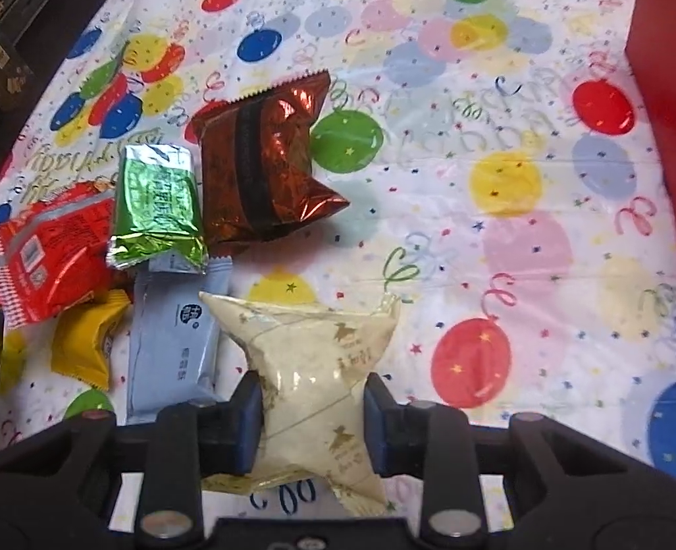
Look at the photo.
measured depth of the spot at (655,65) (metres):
0.231
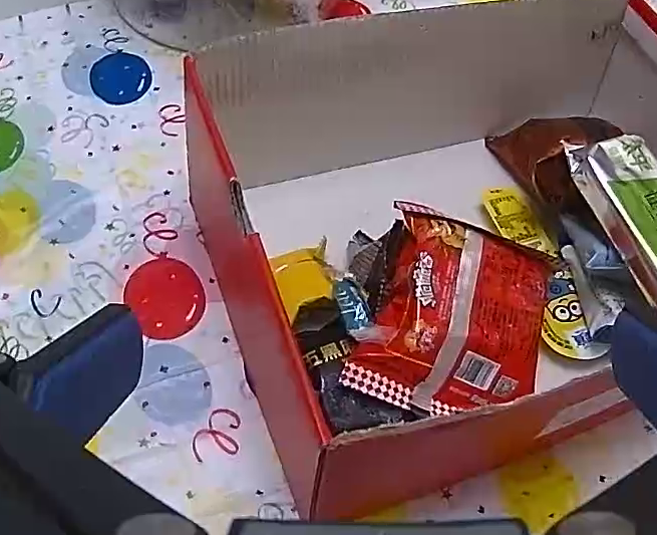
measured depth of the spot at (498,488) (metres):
0.345
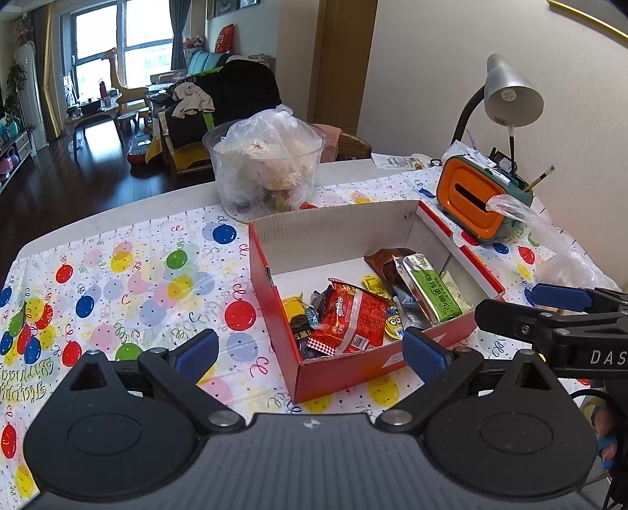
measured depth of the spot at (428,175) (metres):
0.724
